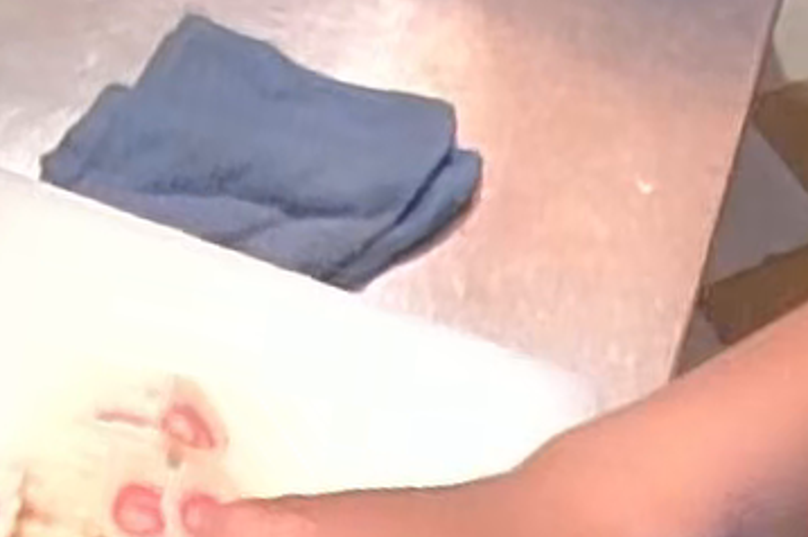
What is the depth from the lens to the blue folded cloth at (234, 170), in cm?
62.5
